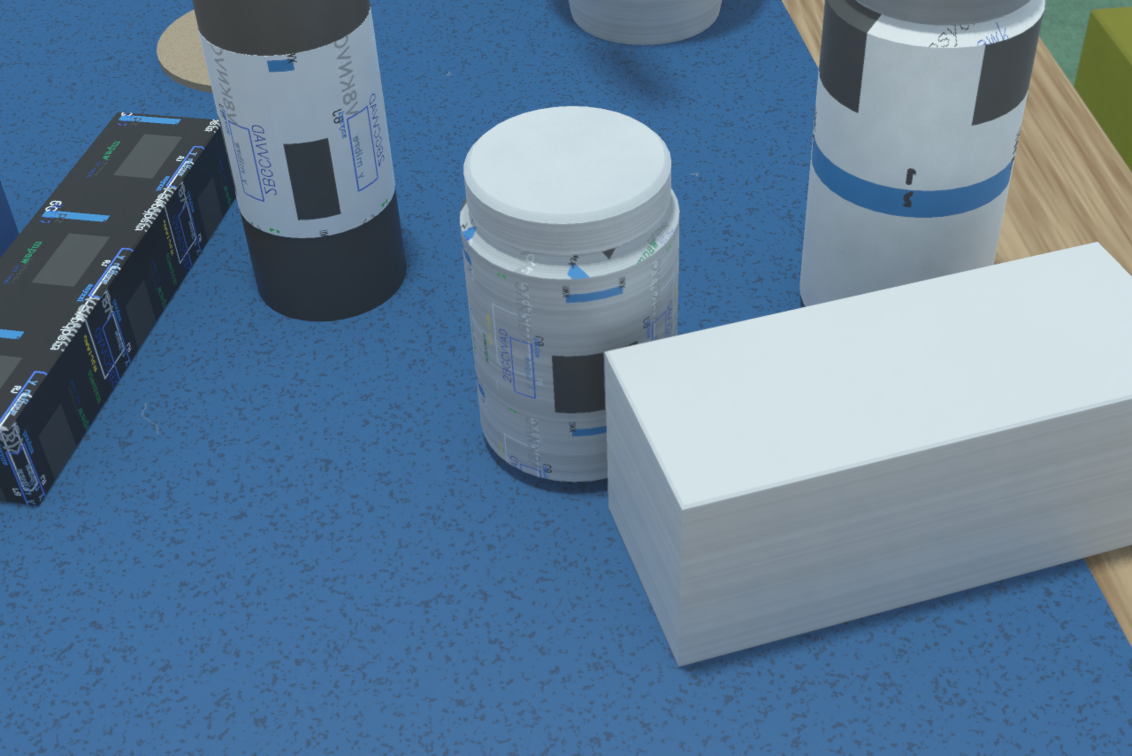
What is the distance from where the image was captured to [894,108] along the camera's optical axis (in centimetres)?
46.3

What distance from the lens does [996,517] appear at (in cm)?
42.9

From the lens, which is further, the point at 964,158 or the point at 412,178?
the point at 412,178

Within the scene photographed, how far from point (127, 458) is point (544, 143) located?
0.189 metres

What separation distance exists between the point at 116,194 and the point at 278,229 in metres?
0.078

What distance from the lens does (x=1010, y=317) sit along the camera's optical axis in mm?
439

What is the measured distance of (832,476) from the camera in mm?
395

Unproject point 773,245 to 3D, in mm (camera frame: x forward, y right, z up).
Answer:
(586, 84, 54)

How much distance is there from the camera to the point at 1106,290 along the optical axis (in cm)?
44.6

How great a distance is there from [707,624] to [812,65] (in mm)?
358

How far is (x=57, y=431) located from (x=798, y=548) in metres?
0.258

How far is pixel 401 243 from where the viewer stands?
0.570 m

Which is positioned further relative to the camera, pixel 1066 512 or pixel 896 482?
pixel 1066 512

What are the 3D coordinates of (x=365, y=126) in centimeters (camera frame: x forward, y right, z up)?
(51.8, -7.2, 9.0)

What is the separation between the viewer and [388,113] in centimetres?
67.3

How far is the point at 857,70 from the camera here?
46.4cm

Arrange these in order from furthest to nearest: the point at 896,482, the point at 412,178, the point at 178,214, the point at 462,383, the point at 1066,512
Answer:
the point at 412,178 > the point at 178,214 > the point at 462,383 > the point at 1066,512 > the point at 896,482
